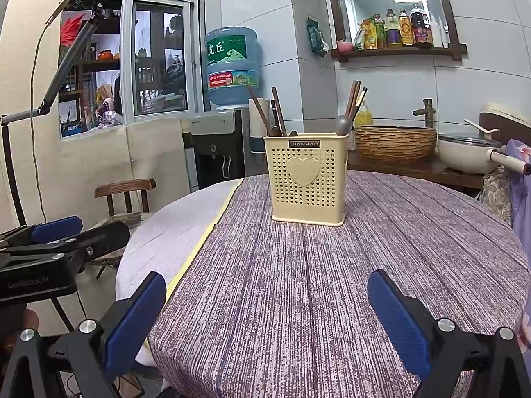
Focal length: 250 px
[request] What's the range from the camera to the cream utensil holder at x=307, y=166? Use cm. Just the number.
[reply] 41
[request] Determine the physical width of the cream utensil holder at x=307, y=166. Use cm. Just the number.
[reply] 13
